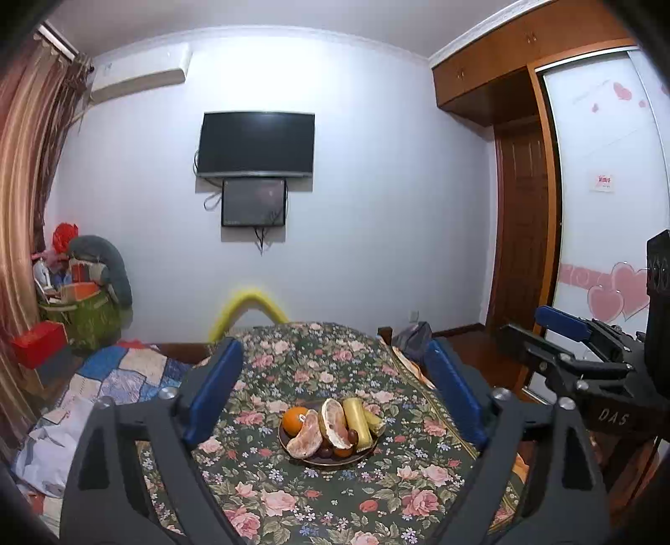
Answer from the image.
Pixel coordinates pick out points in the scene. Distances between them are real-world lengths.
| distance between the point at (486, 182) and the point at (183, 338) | 285cm |
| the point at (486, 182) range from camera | 204cm |
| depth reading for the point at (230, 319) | 156cm |
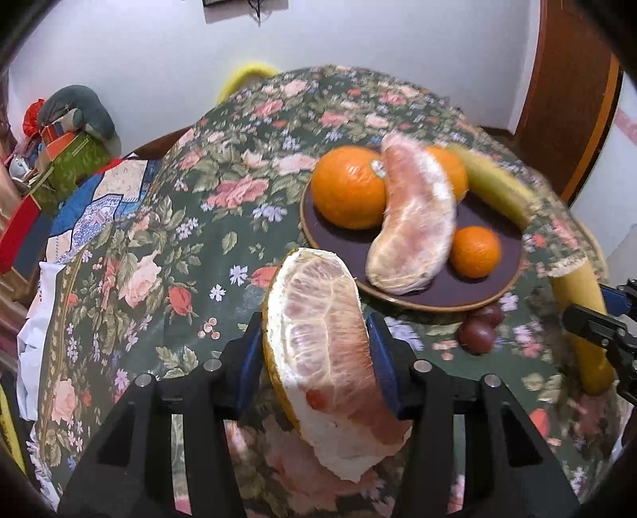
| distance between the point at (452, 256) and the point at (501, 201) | 8cm |
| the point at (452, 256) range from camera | 15cm |
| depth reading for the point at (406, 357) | 8cm |
